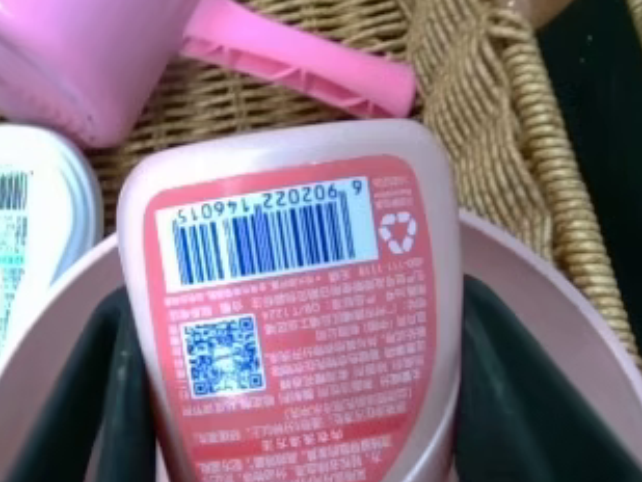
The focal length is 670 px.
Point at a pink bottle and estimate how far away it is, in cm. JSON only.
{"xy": [300, 466], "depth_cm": 9.9}
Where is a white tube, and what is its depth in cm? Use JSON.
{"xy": [1, 304], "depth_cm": 18.4}
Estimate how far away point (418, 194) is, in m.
0.098
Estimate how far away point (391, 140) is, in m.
0.097
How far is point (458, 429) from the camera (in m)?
0.104
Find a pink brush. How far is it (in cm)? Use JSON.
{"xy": [63, 42], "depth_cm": 16.8}
